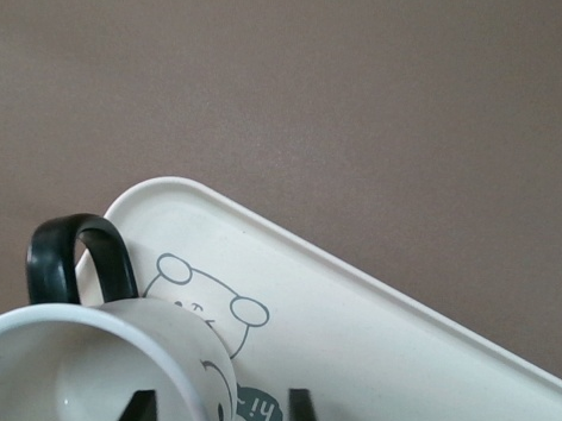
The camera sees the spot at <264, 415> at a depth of 0.210m.
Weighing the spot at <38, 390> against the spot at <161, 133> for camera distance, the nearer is the spot at <38, 390>.
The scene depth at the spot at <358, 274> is 0.216m.
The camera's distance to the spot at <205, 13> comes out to 0.234m.
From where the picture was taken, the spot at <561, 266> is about 0.220m away.
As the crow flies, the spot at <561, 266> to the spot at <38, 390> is 0.243m.
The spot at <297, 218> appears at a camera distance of 0.222m.
